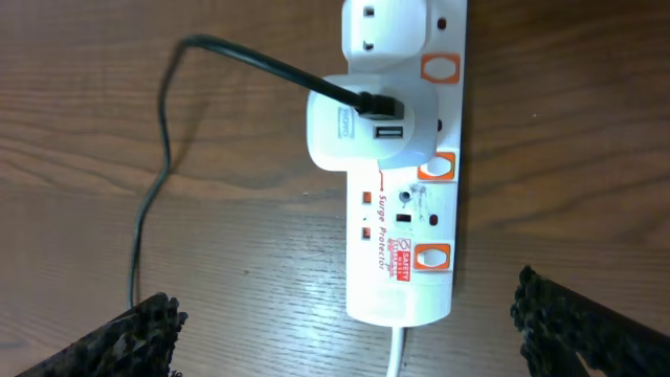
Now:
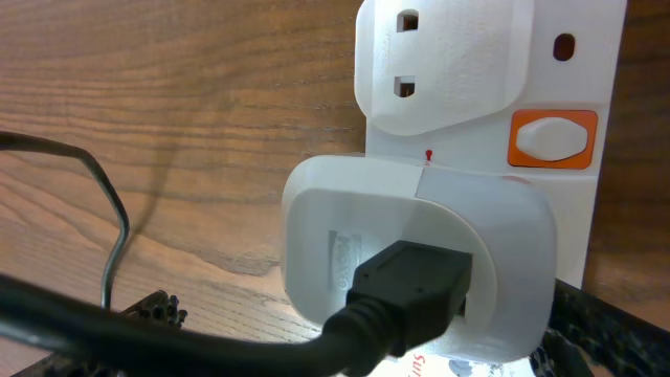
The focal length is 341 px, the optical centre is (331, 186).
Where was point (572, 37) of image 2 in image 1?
[444, 19]
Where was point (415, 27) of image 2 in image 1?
[372, 15]
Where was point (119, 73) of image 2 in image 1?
[157, 53]
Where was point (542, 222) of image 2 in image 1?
[432, 93]
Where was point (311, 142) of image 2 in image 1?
[309, 91]
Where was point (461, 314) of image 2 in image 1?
[401, 136]
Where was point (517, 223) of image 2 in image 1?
[422, 93]
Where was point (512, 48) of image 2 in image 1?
[419, 24]
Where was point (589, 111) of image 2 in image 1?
[456, 55]
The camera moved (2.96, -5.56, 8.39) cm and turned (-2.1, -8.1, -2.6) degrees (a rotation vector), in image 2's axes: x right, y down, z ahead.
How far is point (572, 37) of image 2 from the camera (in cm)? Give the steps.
Same point in image 1: (444, 19)
Lens distortion: small
With the camera's turn undone = (444, 19) rotated by (2.1, 8.1, 2.6) degrees = (512, -1)
Parallax in x = 512 − 572 = -60 px
Pixels from centre = 512 − 331 = 181 px
Depth = (focal length × move right − pixels from centre × move ahead) ÷ parallax = (341 × 2.96 − 181 × 8.39) ÷ (-60) = (1009.36 − 1518.59) ÷ (-60) = -509.23 ÷ (-60) = 8.5 cm
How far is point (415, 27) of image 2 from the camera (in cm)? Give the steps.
Same point in image 1: (372, 15)
Lens distortion: small
With the camera's turn undone = (372, 15) rotated by (2.1, 8.1, 2.6) degrees = (432, -3)
Parallax in y = -3 − 27 = -30 px
Pixels from centre = -3 − 186 = -189 px
Depth = (focal length × move down − pixels from centre × move ahead) ÷ parallax = (341 × (-5.56) − (-189) × 8.39) ÷ (-30) = (-1895.96 − (-1585.71)) ÷ (-30) = -310.25 ÷ (-30) = 10.3 cm
